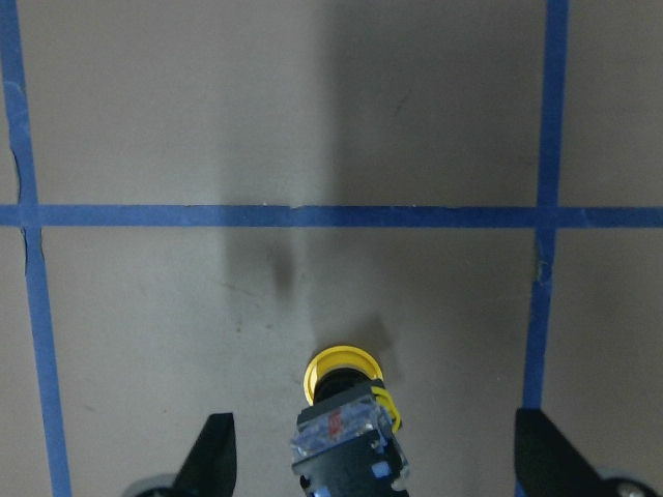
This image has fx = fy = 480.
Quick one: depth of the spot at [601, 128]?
21.7 centimeters.
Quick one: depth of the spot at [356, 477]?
16.7 centimeters.
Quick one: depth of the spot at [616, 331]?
23.6 centimeters.
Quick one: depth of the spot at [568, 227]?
22.6 centimeters.
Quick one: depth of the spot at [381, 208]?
22.3 centimeters.
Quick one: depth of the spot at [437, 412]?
24.3 centimeters.
